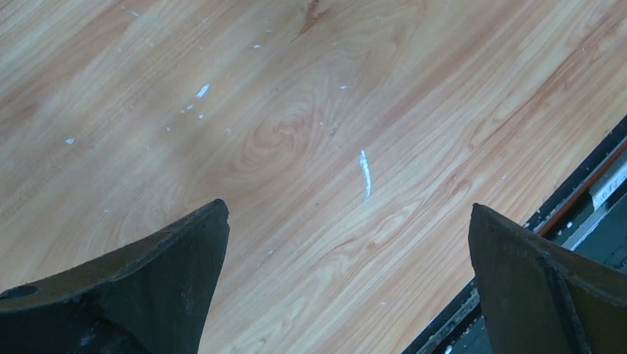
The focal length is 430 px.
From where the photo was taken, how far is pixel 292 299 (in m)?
0.269

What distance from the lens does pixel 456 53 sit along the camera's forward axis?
0.263 metres

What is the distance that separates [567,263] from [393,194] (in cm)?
18.1

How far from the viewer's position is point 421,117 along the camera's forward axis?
0.872ft

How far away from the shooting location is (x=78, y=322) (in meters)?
0.071

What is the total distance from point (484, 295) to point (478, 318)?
0.199 metres

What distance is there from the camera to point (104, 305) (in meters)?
0.077

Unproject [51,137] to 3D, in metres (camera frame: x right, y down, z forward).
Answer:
(-0.131, -0.020, 0.226)

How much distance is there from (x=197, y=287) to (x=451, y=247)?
8.14 inches

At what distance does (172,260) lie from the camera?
0.106 m

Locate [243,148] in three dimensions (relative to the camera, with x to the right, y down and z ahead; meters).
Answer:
(-0.039, -0.016, 0.247)

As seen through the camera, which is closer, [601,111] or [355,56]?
[355,56]

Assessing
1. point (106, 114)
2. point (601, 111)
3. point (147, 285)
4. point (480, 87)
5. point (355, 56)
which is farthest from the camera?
point (601, 111)

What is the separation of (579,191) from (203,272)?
0.293 metres

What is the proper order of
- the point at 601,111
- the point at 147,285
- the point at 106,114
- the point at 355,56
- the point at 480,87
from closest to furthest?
1. the point at 147,285
2. the point at 106,114
3. the point at 355,56
4. the point at 480,87
5. the point at 601,111

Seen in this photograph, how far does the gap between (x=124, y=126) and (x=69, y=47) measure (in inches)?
1.80

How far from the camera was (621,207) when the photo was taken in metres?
0.315

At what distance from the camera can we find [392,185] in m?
0.270

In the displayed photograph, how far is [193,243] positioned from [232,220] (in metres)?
0.134

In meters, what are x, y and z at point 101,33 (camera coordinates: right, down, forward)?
(-0.106, -0.072, 0.222)

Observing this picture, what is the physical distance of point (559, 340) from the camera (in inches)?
3.27

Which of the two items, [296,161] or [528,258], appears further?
[296,161]

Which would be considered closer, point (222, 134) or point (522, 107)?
point (222, 134)
